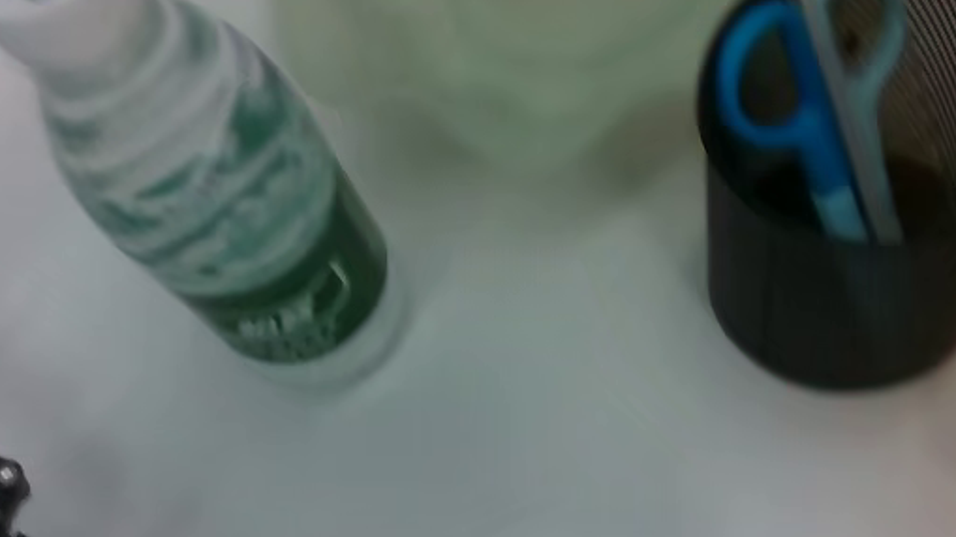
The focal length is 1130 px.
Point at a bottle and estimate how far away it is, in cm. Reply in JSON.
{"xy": [203, 196], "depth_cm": 26.5}
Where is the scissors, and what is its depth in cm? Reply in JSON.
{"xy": [795, 83], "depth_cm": 28.0}
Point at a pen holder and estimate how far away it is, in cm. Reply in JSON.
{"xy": [879, 261], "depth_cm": 25.5}
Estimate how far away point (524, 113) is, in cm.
38.7
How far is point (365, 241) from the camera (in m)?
0.321
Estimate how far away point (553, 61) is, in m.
0.383
